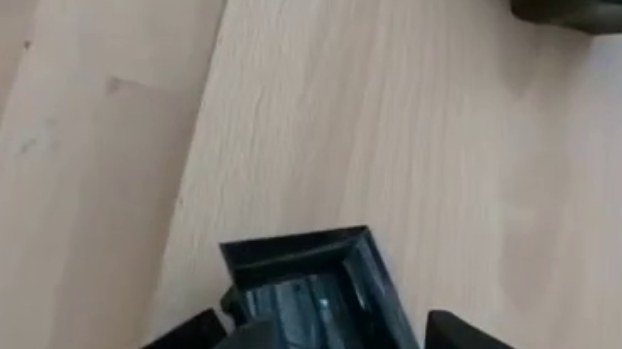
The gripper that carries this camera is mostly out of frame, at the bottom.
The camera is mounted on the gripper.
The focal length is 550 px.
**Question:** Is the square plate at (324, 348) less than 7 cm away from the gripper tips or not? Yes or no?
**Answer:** Yes.

